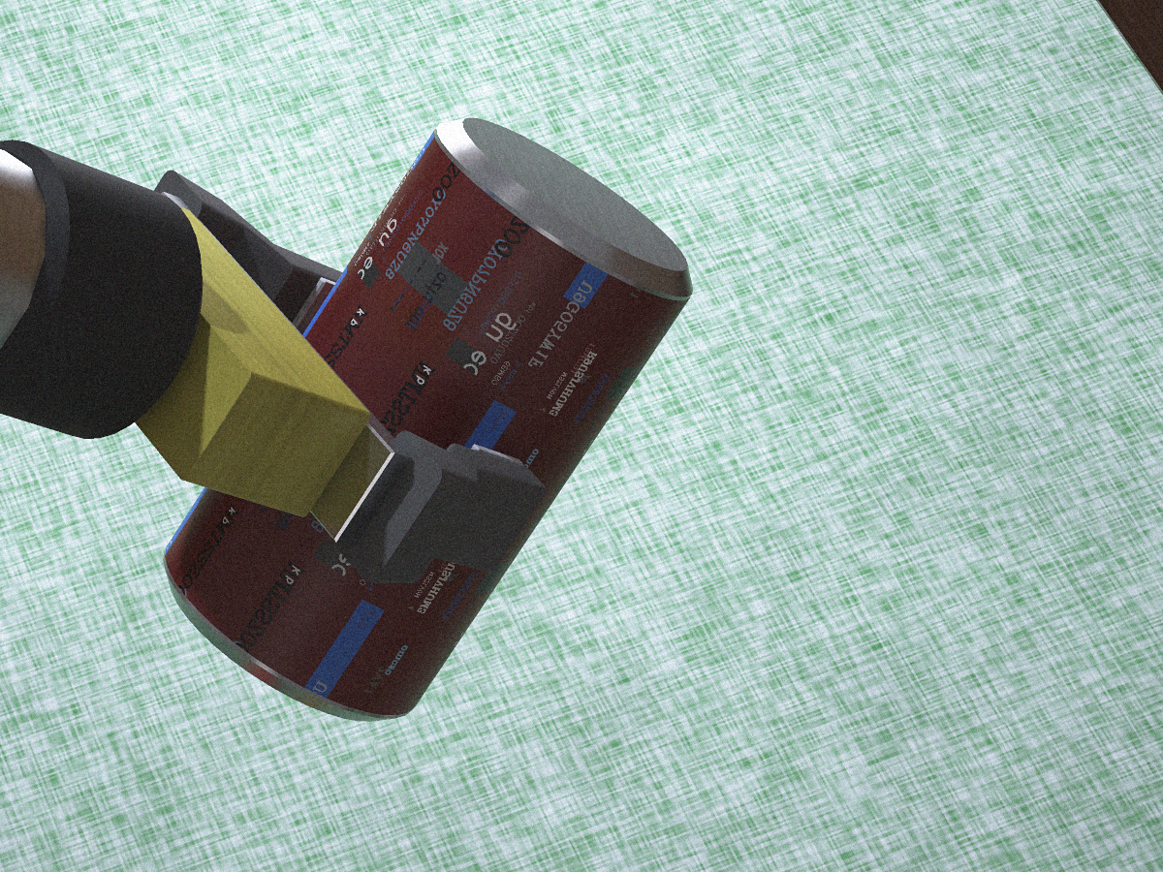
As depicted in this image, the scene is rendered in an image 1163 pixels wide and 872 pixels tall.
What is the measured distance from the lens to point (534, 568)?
1.170 meters

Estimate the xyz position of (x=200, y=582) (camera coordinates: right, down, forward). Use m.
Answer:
(-0.083, 0.032, 0.774)

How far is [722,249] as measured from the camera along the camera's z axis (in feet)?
4.106

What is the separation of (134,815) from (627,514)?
19.3cm

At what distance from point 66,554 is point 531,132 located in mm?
239

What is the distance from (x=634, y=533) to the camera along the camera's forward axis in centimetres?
117.8

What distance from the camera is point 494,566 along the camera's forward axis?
757 millimetres

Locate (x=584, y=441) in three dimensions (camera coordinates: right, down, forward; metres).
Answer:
(0.001, 0.001, 0.773)

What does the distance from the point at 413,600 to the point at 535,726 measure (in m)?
0.370

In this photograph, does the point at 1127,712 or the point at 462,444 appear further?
the point at 1127,712

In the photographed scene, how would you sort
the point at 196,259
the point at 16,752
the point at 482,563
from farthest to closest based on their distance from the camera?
the point at 16,752 → the point at 482,563 → the point at 196,259

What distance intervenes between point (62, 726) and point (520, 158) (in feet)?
1.377

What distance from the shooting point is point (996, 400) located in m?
1.212

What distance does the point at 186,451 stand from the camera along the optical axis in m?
0.702

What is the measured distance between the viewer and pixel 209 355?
704 mm

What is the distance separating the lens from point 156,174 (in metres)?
1.271

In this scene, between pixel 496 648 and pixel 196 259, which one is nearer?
pixel 196 259
